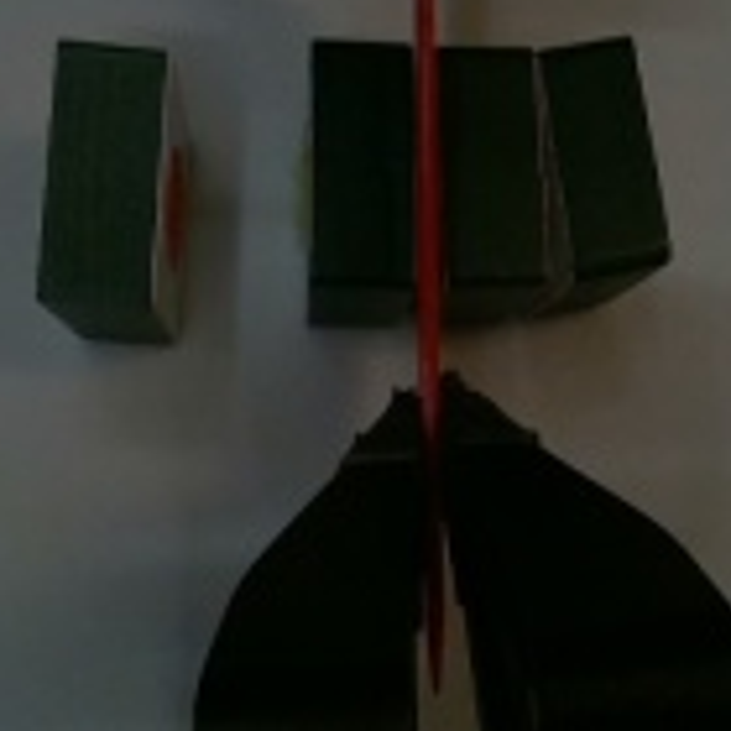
The joined blocks at pixel 488,180: less than 7.2 cm from camera?
A. No
B. Yes
A
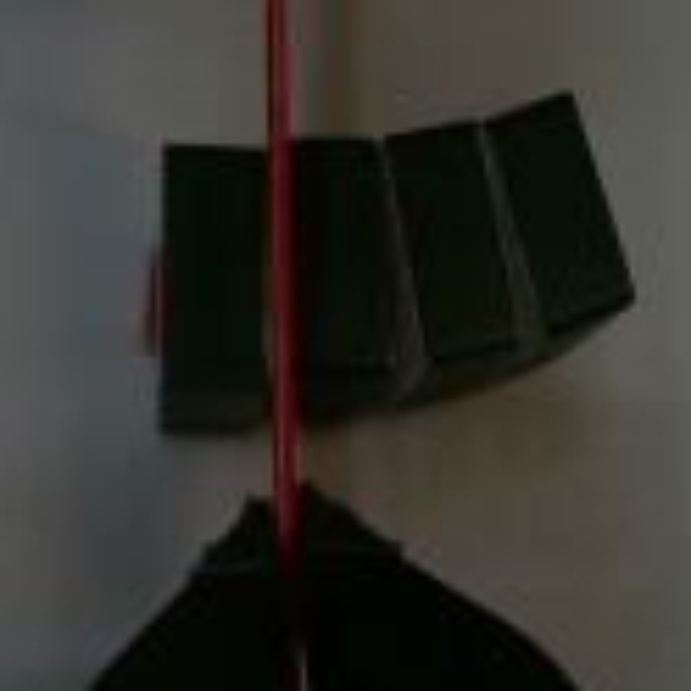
The roll at pixel 409,264: less than 20 cm from camera?
A. Yes
B. No
A
